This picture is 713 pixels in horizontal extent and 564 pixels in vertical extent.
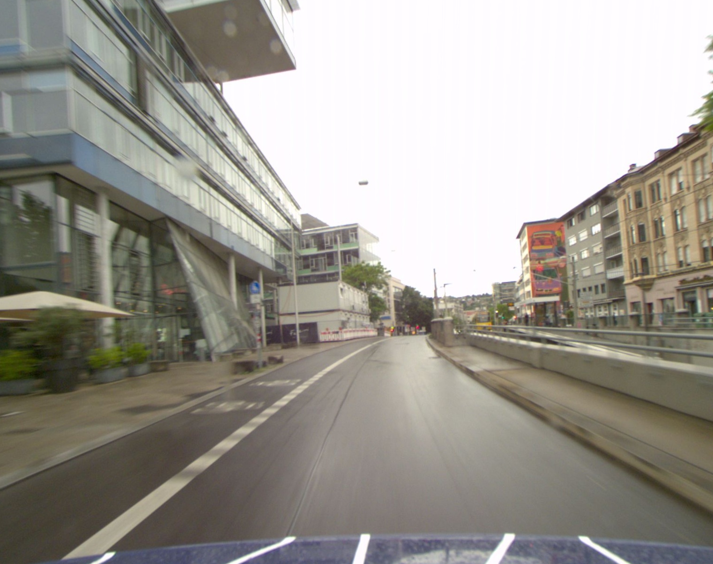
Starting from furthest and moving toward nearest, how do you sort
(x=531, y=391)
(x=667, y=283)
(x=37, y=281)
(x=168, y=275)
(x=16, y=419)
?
(x=667, y=283) → (x=168, y=275) → (x=37, y=281) → (x=16, y=419) → (x=531, y=391)

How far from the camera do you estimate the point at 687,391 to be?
195 inches

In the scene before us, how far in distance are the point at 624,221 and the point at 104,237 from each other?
5374 cm

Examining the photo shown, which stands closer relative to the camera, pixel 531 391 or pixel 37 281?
pixel 531 391

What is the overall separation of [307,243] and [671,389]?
71.4 metres

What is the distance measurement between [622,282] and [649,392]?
57.3 meters

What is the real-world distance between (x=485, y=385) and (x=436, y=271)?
86.4 ft

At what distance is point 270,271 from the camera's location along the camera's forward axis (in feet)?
144

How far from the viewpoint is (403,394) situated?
360 inches

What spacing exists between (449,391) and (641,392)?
13.3 ft

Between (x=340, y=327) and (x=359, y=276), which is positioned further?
(x=359, y=276)

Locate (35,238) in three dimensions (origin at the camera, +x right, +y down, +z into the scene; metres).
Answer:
(-13.59, -1.77, 18.67)

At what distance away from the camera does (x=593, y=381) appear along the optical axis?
732cm

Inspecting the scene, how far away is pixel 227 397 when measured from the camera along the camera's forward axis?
9.91 meters

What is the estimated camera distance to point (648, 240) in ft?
150

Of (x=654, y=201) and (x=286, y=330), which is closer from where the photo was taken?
(x=286, y=330)

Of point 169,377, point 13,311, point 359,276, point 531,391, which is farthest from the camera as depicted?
point 359,276

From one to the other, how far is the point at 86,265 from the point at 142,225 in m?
3.73

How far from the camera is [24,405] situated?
10445 mm

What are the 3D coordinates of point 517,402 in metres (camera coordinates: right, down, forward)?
(2.80, 2.09, 7.19)

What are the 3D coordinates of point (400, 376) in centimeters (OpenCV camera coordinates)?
(128, 274, 1206)

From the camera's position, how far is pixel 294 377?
13166 mm

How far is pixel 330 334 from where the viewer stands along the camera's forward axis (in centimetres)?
4005
